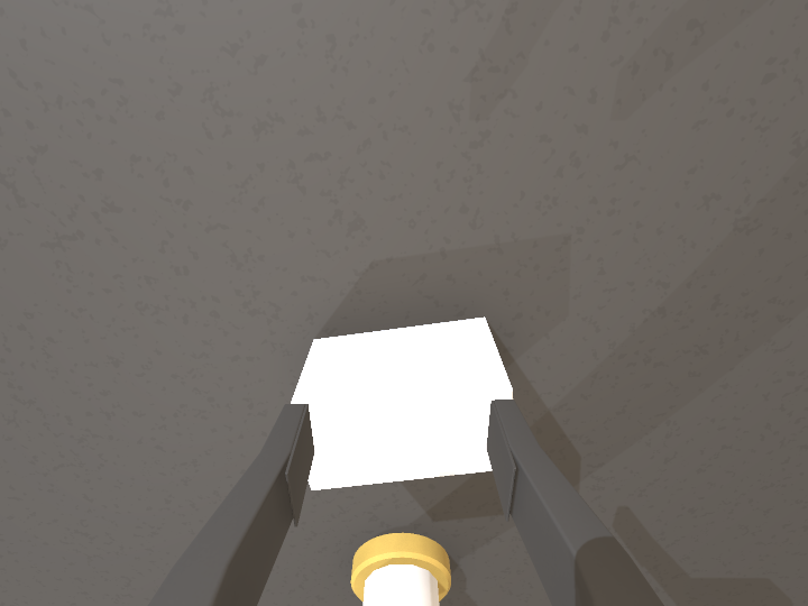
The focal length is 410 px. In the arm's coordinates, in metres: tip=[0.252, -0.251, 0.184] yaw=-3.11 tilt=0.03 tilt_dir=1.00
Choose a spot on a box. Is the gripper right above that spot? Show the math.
Box: at (401, 403)
Going straight down, the gripper lands at: (400, 278)
Gap right in the image ≈ 0.000 m
Gap up in the image ≈ -0.035 m
Image right, in the arm's axes = (cos(yaw), sin(yaw)) = (cos(-3.11), sin(-3.11)) = (-1.000, -0.032)
Image up, in the arm's axes = (-sin(yaw), cos(yaw)) = (0.032, -1.000)
Move = gap right × image right + gap up × image up = 0.000 × (-1.000, -0.032) + (-0.035) × (0.032, -1.000) = (-0.001, 0.035) m
New position = tip + move = (0.252, -0.251) + (-0.001, 0.035) = (0.251, -0.216) m
Distance to move = √((-0.001)² + 0.035²) = 0.035 m
Lined up (within 0.02 m)? 0.035 ≥ 0.02, so no
